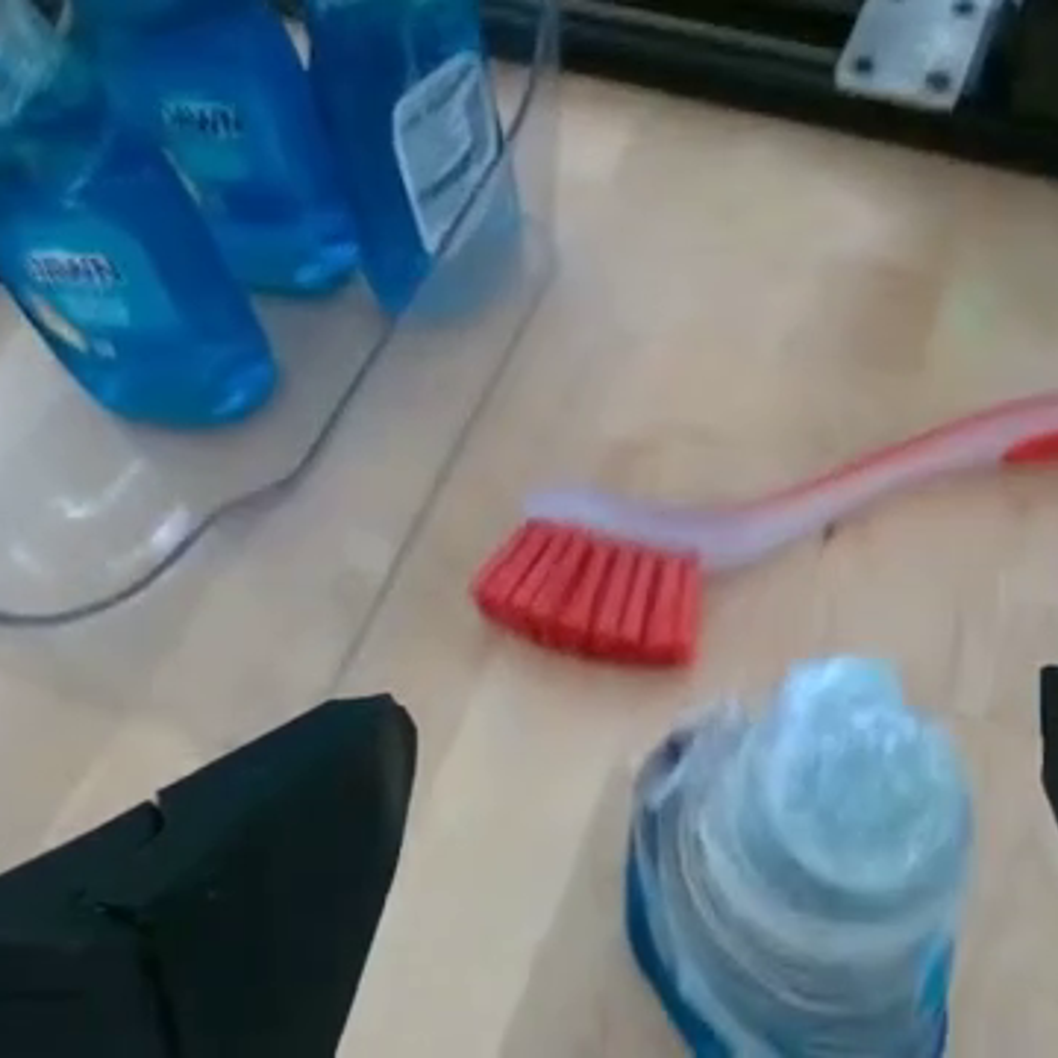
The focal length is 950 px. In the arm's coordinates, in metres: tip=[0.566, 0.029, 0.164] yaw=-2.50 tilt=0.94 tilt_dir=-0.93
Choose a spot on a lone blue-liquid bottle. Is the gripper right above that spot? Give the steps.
Lone blue-liquid bottle: at (797, 856)
Where the gripper would land: (714, 708)
Gap right in the picture ≈ 0.008 m
Gap up in the picture ≈ -0.017 m
Picture right, in the arm's axes = (cos(yaw), sin(yaw)) = (cos(-2.50), sin(-2.50)) = (-0.801, -0.598)
Picture up, in the arm's axes = (-sin(yaw), cos(yaw)) = (0.598, -0.801)
Move = gap right · picture right + gap up · picture up = 0.008 · (-0.801, -0.598) + (-0.017) · (0.598, -0.801) = (-0.017, 0.009) m
New position = tip + move = (0.566, 0.029) + (-0.017, 0.009) = (0.549, 0.038) m
Length of the move = √((-0.017)² + 0.009²) = 0.019 m
Lined up (within 0.02 m)? 0.019 < 0.02, so yes
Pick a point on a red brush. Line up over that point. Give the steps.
Red brush: at (856, 501)
Where the gripper would land: (714, 708)
Gap right in the picture ≈ 0.062 m
Gap up in the picture ≈ 0.131 m
Picture right, in the arm's axes = (cos(yaw), sin(yaw)) = (cos(-2.50), sin(-2.50)) = (-0.801, -0.598)
Picture up, in the arm's axes = (-sin(yaw), cos(yaw)) = (0.598, -0.801)
Move = gap right · picture right + gap up · picture up = 0.062 · (-0.801, -0.598) + 0.131 · (0.598, -0.801) = (0.029, -0.142) m
New position = tip + move = (0.566, 0.029) + (0.029, -0.142) = (0.595, -0.113) m
Length of the move = √(0.029² + (-0.142)²) = 0.145 m
Lined up before moving (within 0.02 m)? 0.145 ≥ 0.02, so no
